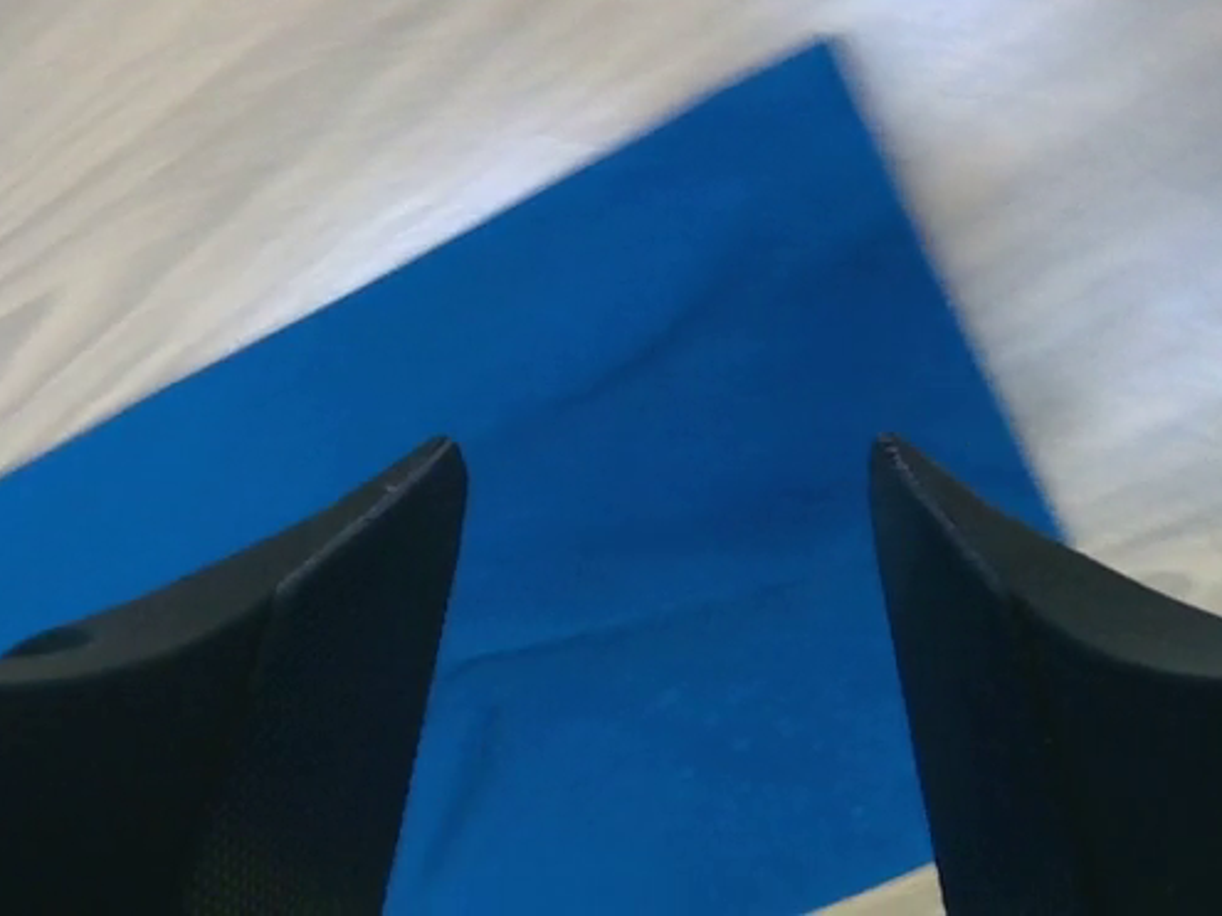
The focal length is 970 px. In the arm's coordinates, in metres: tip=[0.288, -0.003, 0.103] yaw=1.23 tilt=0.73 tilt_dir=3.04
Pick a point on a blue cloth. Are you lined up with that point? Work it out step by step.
Blue cloth: at (662, 359)
Going straight down, the gripper lands at: (750, 350)
Offset right in the image ≈ -0.021 m
Offset up in the image ≈ -0.002 m
Image right, in the arm's axes = (cos(yaw), sin(yaw)) = (cos(1.23), sin(1.23)) = (0.334, 0.942)
Image up, in the arm's axes = (-sin(yaw), cos(yaw)) = (-0.942, 0.334)
Move = offset right · image right + offset up · image up = -0.021 · (0.334, 0.942) + (-0.002) · (-0.942, 0.334) = (-0.005, -0.020) m
Goal = tip + move = (0.288, -0.003) + (-0.005, -0.020) = (0.283, -0.023) m
Distance to move = √((-0.005)² + (-0.020)²) = 0.021 m
Lined up (within 0.02 m)? 0.021 ≥ 0.02, so no
